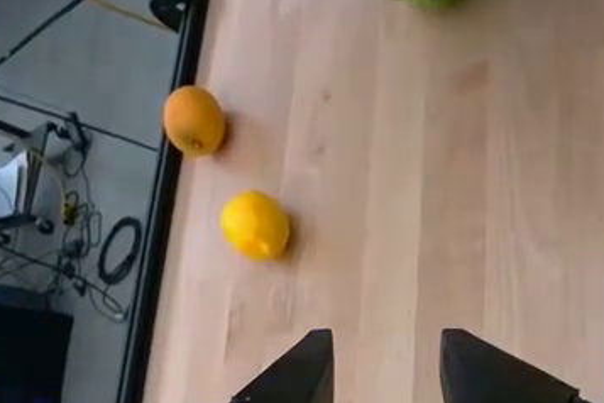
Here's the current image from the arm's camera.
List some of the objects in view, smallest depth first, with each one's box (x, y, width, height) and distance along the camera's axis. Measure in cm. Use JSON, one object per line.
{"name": "yellow lemon", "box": [220, 191, 69, 68], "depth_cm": 42.6}
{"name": "orange fruit", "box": [162, 85, 65, 71], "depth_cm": 51.8}

